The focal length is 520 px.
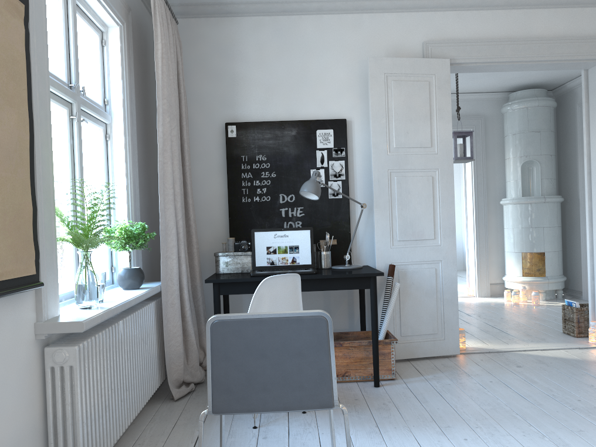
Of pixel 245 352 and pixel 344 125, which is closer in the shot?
pixel 245 352

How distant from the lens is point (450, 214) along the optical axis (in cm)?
409

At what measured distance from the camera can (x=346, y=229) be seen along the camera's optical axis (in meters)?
4.09

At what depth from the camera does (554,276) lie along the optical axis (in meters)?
6.64

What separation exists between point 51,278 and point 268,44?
2.73 metres

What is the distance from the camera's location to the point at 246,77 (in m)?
4.13

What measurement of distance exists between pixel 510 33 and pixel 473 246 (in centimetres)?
365

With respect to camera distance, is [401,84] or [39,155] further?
[401,84]

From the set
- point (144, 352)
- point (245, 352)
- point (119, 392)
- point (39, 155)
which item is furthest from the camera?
point (144, 352)

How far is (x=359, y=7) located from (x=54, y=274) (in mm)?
3114

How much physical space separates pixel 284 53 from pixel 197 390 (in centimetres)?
262

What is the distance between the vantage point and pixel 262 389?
70.2 inches

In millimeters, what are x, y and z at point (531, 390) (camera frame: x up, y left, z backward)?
(-1043, -1461, -3232)

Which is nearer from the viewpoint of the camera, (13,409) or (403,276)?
(13,409)

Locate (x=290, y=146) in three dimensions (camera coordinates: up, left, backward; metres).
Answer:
(0.60, 0.06, -4.08)

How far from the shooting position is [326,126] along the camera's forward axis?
13.4ft

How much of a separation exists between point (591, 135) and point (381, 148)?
1909 mm

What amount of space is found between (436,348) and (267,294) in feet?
6.10

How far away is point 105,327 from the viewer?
239 cm

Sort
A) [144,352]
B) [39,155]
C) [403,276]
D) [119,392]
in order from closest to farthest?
[39,155], [119,392], [144,352], [403,276]

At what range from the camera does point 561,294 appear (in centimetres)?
675

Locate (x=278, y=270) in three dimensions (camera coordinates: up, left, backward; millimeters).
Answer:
(-328, 138, -3649)

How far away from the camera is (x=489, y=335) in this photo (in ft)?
15.8
